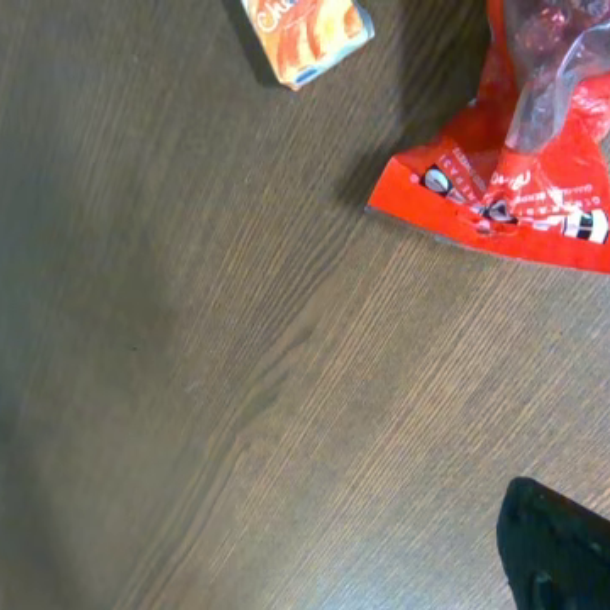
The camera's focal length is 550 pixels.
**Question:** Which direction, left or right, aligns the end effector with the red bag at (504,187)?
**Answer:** Going by the photo, right.

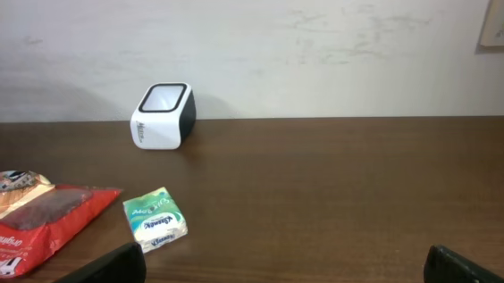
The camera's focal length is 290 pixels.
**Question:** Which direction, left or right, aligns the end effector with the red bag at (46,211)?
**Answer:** Going by the photo, left.

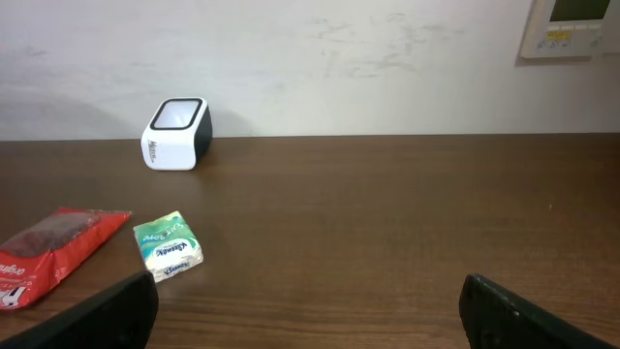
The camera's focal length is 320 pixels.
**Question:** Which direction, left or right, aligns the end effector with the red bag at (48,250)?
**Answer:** Going by the photo, left.

